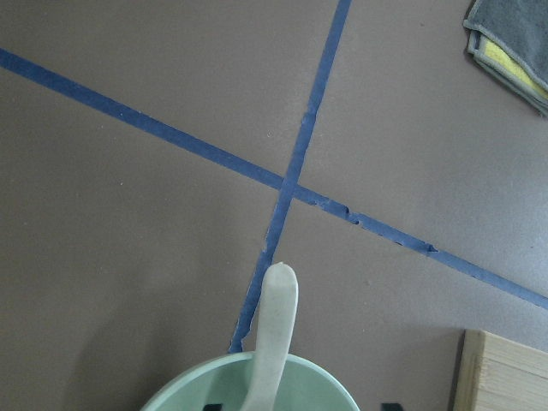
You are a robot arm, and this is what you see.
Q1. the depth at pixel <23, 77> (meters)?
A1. 0.220

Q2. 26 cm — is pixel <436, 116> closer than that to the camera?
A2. No.

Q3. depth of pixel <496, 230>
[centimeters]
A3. 34.1

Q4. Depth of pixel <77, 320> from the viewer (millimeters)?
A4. 214

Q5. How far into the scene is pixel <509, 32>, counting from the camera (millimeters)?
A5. 364

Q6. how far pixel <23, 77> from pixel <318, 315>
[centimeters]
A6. 22.7

